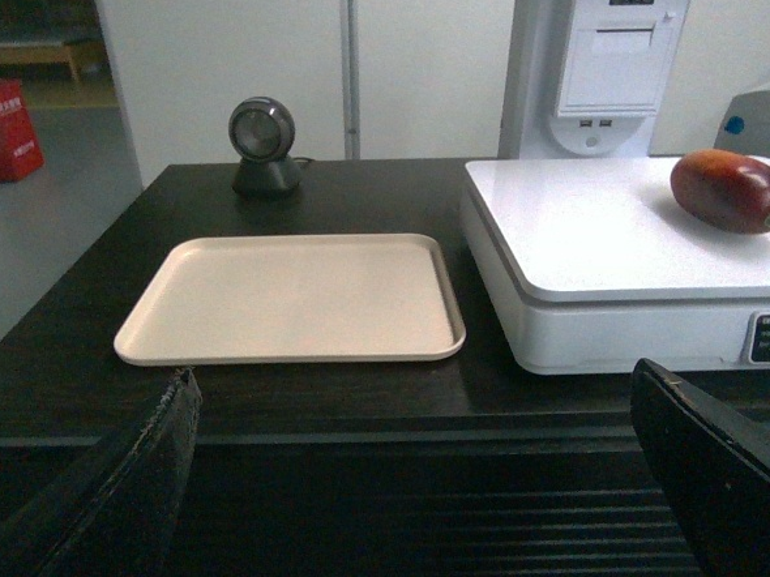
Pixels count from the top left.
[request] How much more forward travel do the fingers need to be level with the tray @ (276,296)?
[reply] Roughly 365 mm
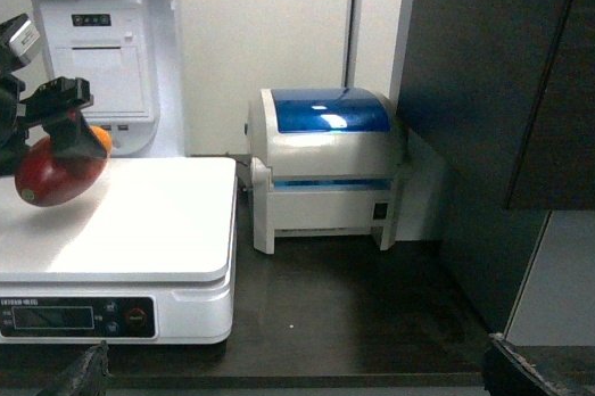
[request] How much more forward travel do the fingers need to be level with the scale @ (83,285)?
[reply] Roughly 230 mm
